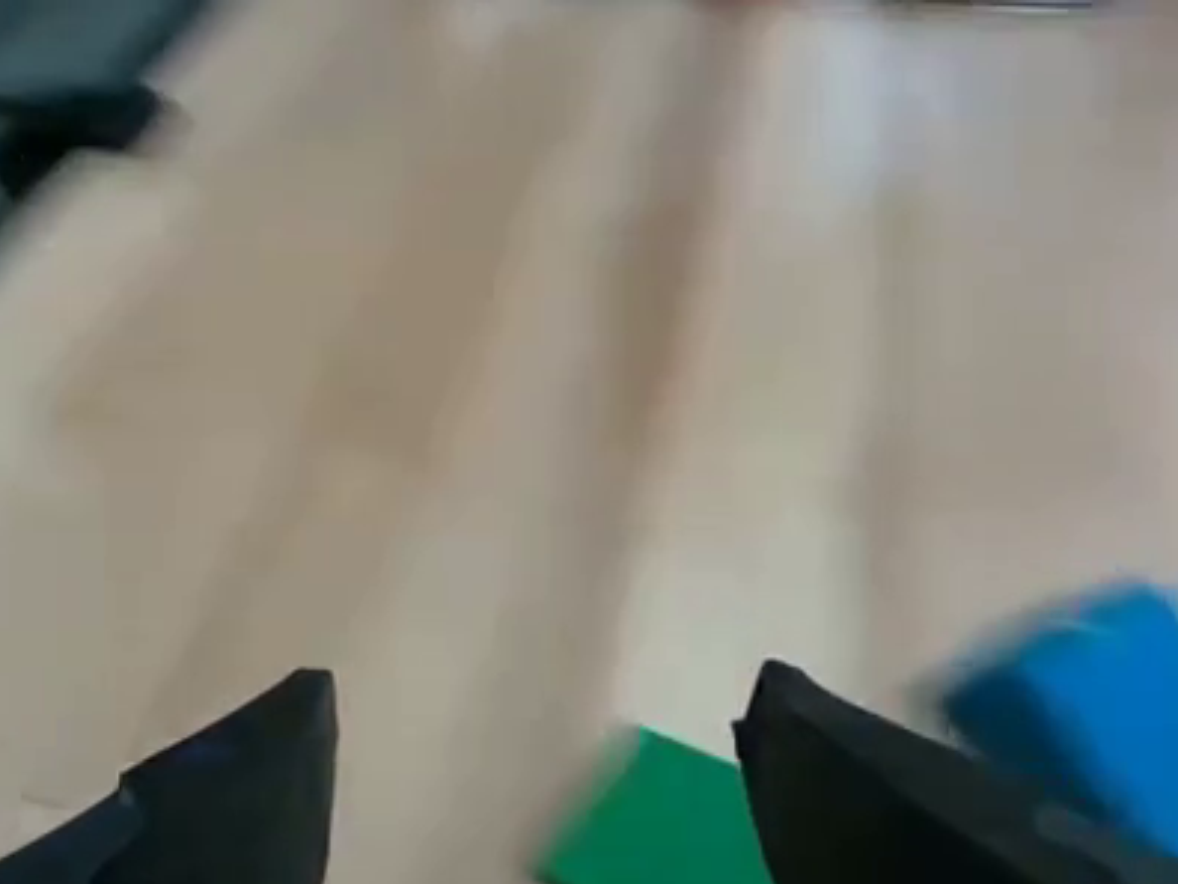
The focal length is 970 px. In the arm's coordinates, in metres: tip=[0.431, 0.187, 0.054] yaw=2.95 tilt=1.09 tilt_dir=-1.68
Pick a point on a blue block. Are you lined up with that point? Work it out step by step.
Blue block: pixel (1149, 730)
Spot straight below the gripper: (572, 875)
Gap right in the picture: about 0.081 m
Gap up in the picture: about 0.011 m
Picture right, in the arm's axes = (cos(yaw), sin(yaw)) = (cos(2.95), sin(2.95)) = (-0.982, 0.190)
Picture up, in the arm's axes = (-sin(yaw), cos(yaw)) = (-0.190, -0.982)
Move = gap right * picture right + gap up * picture up = 0.081 * (-0.982, 0.190) + 0.011 * (-0.190, -0.982) = (-0.082, 0.005) m
Target = tip + move = (0.431, 0.187) + (-0.082, 0.005) = (0.349, 0.192) m
Length of the move = sqrt((-0.082)^2 + 0.005^2) = 0.082 m
Lined up (within 0.02 m)? 0.082 >= 0.02, so no
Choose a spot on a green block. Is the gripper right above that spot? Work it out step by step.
Green block: pixel (670, 876)
Spot straight below the gripper: (572, 875)
Gap right in the picture: about 0.014 m
Gap up in the picture: about -0.002 m
Picture right, in the arm's axes = (cos(yaw), sin(yaw)) = (cos(2.95), sin(2.95)) = (-0.982, 0.190)
Picture up, in the arm's axes = (-sin(yaw), cos(yaw)) = (-0.190, -0.982)
Move = gap right * picture right + gap up * picture up = 0.014 * (-0.982, 0.190) + (-0.002) * (-0.190, -0.982) = (-0.013, 0.005) m
Target = tip + move = (0.431, 0.187) + (-0.013, 0.005) = (0.418, 0.192) m
Length of the move = sqrt((-0.013)^2 + 0.005^2) = 0.014 m
Lined up (within 0.02 m)? 0.014 < 0.02, so yes
